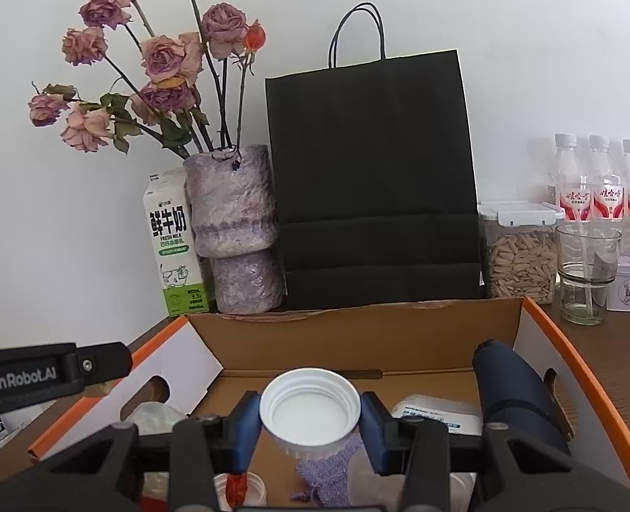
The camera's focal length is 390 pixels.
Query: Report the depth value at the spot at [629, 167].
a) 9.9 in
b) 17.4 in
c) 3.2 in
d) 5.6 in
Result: b)
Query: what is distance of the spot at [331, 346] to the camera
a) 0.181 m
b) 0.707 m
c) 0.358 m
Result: c)
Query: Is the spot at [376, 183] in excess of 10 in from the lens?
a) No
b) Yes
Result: b)
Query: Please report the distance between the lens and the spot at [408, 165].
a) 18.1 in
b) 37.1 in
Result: a)
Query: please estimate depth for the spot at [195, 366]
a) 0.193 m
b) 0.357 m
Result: b)
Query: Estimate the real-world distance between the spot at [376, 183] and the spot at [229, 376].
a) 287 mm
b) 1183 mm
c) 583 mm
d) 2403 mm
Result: a)
